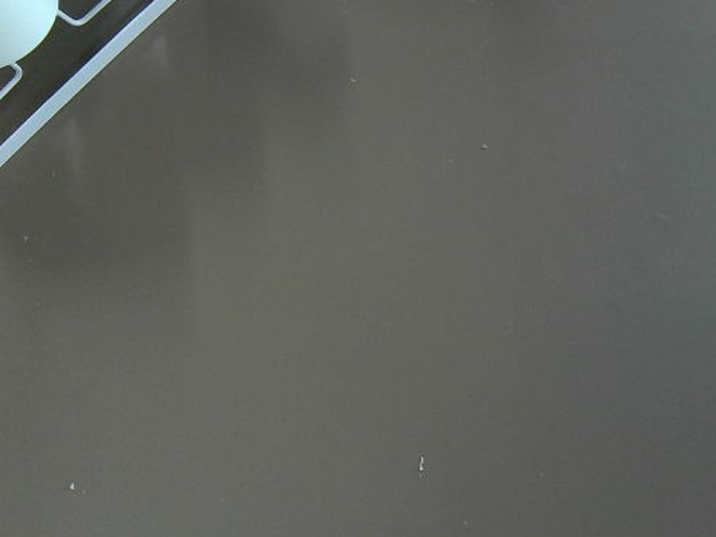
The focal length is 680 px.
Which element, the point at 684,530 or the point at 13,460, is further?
the point at 13,460

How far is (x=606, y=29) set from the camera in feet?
1.34

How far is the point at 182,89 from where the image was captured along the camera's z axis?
16.80 inches

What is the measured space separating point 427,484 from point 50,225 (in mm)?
279

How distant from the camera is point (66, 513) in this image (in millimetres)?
413

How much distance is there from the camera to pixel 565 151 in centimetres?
40.5

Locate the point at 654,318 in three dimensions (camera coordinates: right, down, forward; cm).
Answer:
(17.5, 3.0, 39.4)

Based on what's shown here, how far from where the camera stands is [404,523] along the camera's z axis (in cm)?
39.7

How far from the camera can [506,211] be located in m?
0.41

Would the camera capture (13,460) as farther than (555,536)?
Yes

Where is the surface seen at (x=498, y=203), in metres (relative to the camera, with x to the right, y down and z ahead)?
(0.085, -0.039, 0.406)

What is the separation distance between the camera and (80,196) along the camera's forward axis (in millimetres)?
426

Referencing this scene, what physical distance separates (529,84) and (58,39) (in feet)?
0.98

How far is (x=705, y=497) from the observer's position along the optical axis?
1.261 feet

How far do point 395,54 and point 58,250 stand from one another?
241 millimetres

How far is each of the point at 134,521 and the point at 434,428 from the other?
0.19m

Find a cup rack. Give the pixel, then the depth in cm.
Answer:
[90, 71], 42.9 cm
